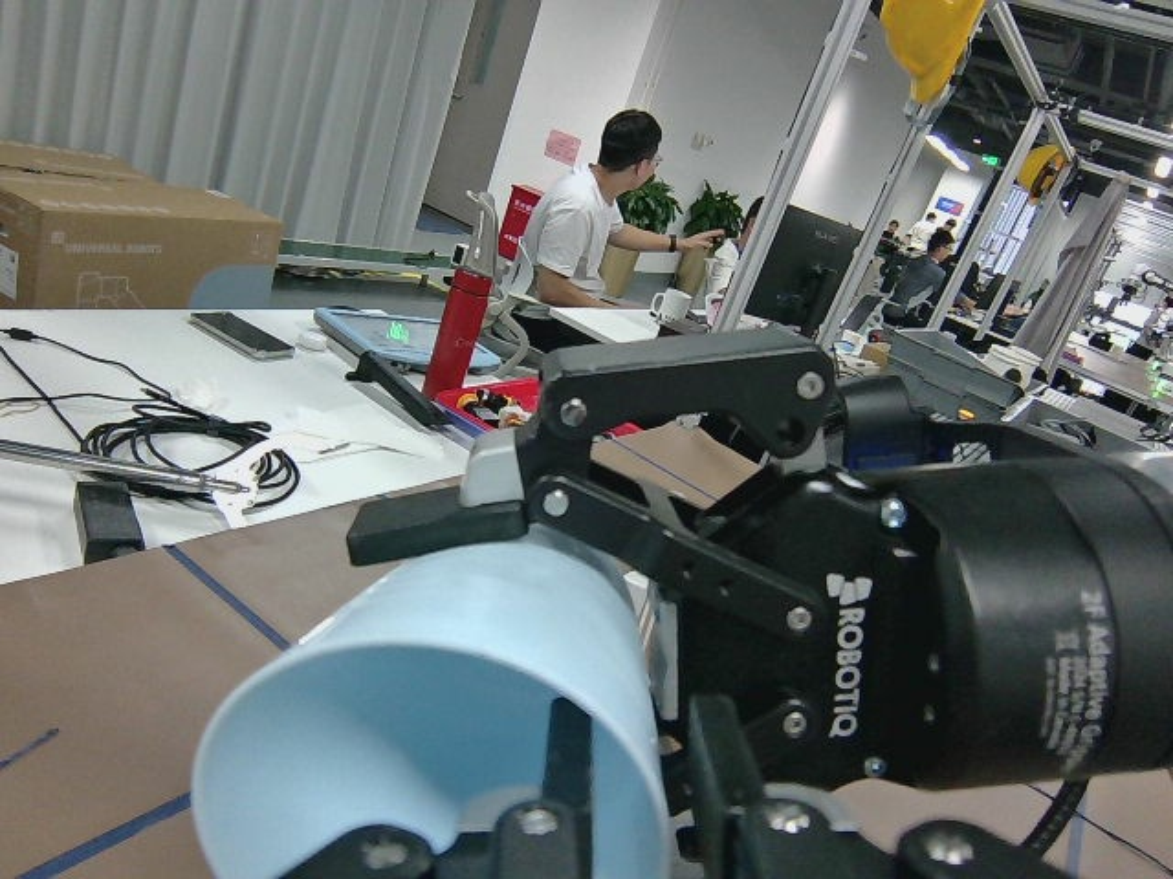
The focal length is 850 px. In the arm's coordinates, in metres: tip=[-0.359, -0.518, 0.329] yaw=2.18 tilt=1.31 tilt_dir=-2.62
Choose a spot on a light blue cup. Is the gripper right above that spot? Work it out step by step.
Light blue cup: pixel (405, 715)
Spot straight below the gripper: (656, 746)
Offset right in the picture ≈ -0.047 m
Offset up in the picture ≈ 0.020 m
Picture right, in the arm's axes = (cos(yaw), sin(yaw)) = (cos(2.18), sin(2.18)) = (-0.572, 0.820)
Picture up, in the arm's axes = (-sin(yaw), cos(yaw)) = (-0.820, -0.572)
Move = offset right × picture right + offset up × picture up = -0.047 × (-0.572, 0.820) + 0.020 × (-0.820, -0.572) = (0.010, -0.050) m
Target = tip + move = (-0.359, -0.518) + (0.010, -0.050) = (-0.349, -0.568) m
Length of the move = √(0.010² + (-0.050)²) = 0.051 m
Lined up (within 0.02 m)? 0.051 ≥ 0.02, so no
